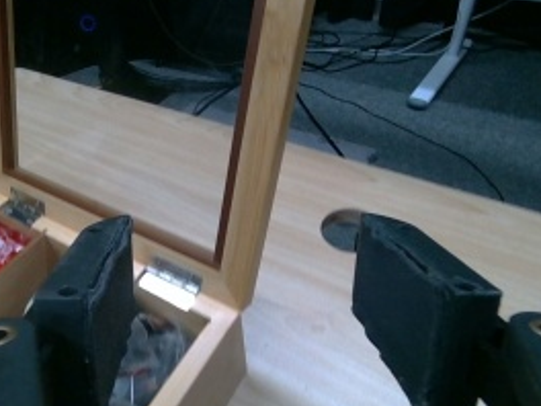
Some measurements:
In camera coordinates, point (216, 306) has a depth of 245 mm.
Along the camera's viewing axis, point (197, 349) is 226 mm out.
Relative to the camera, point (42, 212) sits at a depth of 295 mm.
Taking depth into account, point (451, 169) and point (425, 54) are 679 mm apart.
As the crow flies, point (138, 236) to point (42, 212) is 88 mm.
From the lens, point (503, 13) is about 1824 mm away.
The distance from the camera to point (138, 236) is 263 mm.
